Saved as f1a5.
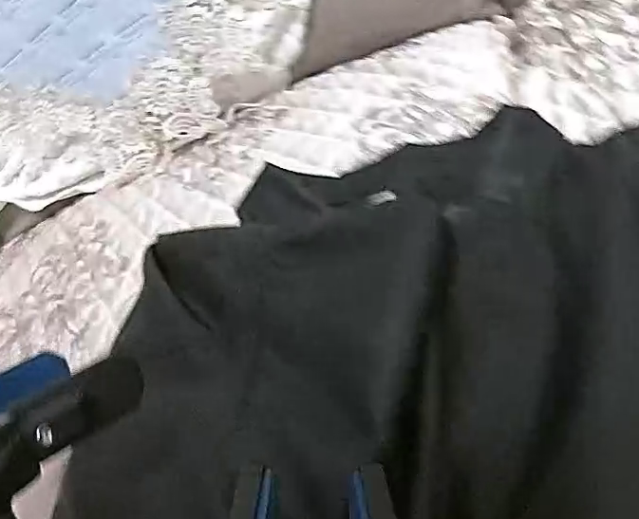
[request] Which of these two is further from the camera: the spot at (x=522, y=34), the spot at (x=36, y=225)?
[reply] the spot at (x=36, y=225)
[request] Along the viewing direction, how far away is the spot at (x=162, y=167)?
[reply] 514 mm
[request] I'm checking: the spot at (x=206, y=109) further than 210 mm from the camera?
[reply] yes
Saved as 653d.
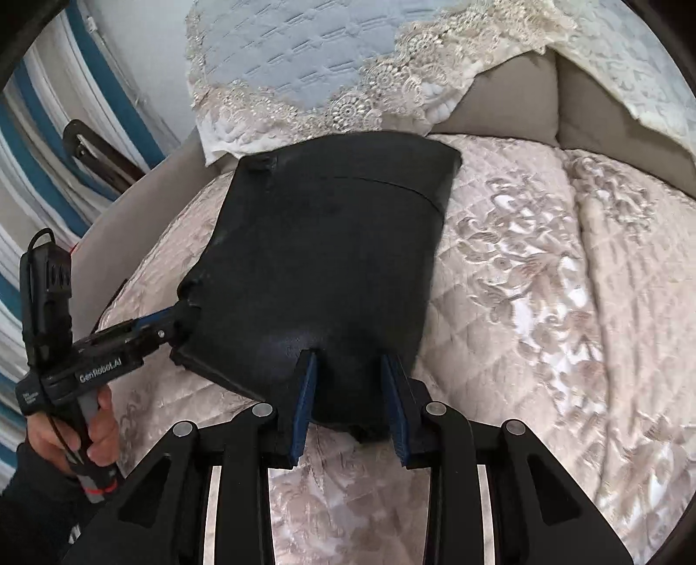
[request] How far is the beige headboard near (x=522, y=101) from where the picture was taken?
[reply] 215 mm
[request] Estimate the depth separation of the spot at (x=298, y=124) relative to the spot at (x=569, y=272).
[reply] 201 mm
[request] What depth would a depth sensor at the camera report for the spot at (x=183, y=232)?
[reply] 380 mm
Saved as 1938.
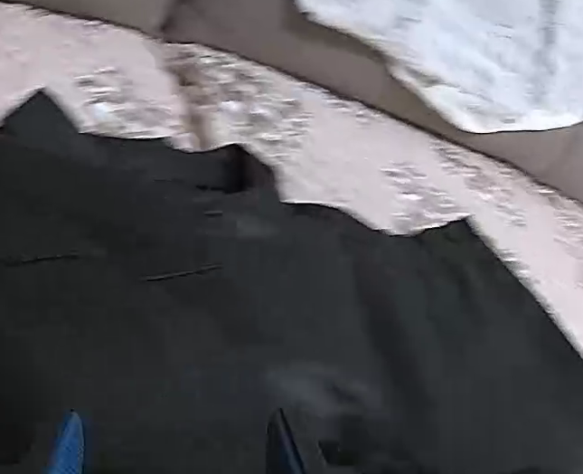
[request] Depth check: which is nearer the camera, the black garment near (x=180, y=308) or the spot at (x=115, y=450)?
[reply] the spot at (x=115, y=450)
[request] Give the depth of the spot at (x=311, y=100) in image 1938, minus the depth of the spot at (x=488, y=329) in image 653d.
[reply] 406 mm
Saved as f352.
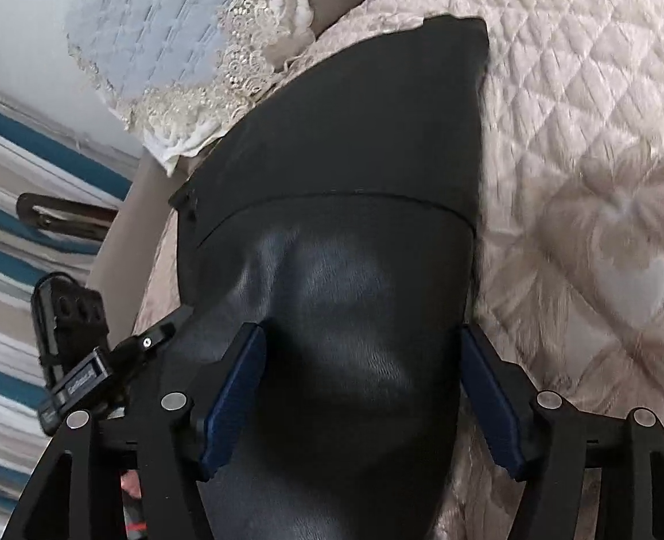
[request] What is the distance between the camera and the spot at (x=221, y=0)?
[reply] 340 mm
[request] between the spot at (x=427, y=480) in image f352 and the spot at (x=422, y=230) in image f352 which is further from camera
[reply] the spot at (x=422, y=230) in image f352
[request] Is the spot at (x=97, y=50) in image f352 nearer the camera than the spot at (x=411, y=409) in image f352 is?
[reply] no
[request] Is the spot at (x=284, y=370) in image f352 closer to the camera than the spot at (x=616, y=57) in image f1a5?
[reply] yes
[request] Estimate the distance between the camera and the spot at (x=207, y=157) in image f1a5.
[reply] 481 mm
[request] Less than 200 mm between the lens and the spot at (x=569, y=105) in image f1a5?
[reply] no
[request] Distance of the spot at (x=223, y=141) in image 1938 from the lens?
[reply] 429 mm
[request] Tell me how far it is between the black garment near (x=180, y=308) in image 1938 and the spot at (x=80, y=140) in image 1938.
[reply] 135 mm
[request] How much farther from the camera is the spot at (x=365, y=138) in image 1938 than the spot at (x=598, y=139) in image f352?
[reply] 467 mm
